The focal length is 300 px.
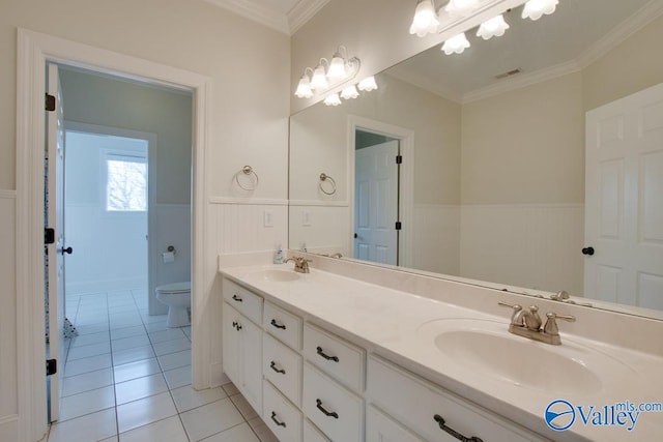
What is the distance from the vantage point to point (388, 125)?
5.48 ft

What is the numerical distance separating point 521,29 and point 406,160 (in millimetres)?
680

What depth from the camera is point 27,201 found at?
1.47 meters

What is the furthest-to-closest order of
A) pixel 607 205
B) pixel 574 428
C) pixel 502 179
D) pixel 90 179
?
pixel 90 179 → pixel 502 179 → pixel 607 205 → pixel 574 428

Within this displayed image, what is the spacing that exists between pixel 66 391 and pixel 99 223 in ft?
9.69

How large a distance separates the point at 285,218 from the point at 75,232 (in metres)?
3.51

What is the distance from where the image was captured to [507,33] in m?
1.16

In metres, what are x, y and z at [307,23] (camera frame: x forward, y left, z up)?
(2.13, 0.17, 1.40)

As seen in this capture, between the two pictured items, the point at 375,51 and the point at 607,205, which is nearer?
the point at 607,205

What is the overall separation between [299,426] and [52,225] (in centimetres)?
160

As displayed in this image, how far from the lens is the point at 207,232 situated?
1.96m

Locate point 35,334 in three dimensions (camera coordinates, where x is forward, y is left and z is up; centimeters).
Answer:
(151, 148, -57)

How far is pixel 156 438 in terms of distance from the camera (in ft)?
5.00

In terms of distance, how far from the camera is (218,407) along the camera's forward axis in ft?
5.89

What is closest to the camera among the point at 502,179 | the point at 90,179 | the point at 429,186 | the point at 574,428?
the point at 574,428

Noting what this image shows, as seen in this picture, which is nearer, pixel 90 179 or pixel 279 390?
pixel 279 390

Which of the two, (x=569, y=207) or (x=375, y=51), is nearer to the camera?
(x=569, y=207)

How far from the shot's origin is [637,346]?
84 centimetres

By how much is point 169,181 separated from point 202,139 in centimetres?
181

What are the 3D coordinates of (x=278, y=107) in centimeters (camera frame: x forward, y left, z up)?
(226, 40, 85)

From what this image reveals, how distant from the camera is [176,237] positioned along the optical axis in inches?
135

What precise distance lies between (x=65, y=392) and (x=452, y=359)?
7.75 ft

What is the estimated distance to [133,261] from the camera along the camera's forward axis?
4438 mm
